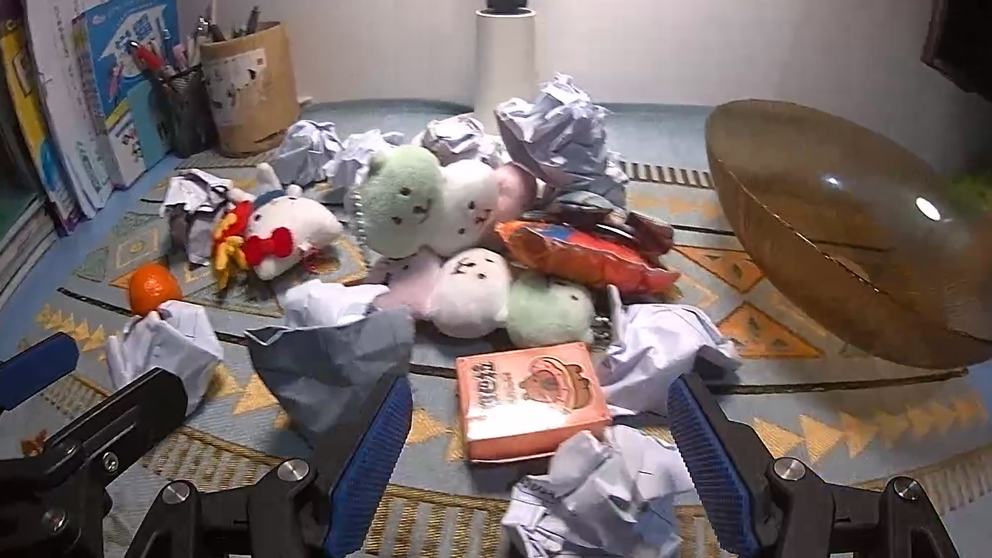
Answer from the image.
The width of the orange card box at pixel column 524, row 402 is 5.5 centimeters.
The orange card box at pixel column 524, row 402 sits 16.3 centimeters from the camera.
